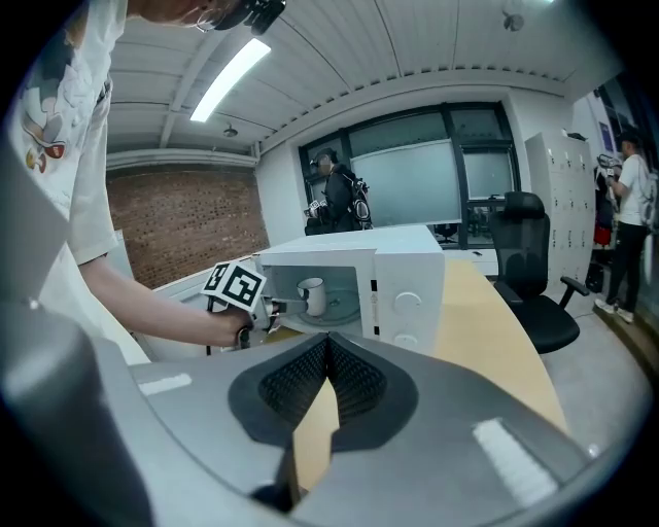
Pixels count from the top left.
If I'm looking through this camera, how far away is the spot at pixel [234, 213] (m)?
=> That's 2.630 meters.
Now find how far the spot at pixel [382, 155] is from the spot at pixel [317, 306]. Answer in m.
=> roughly 2.534 meters
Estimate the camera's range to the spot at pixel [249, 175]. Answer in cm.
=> I'd say 281.7 centimeters.
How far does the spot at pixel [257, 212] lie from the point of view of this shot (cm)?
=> I'd estimate 307.3 centimeters.
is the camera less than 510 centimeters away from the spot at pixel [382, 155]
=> yes
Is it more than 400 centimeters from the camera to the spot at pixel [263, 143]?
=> no
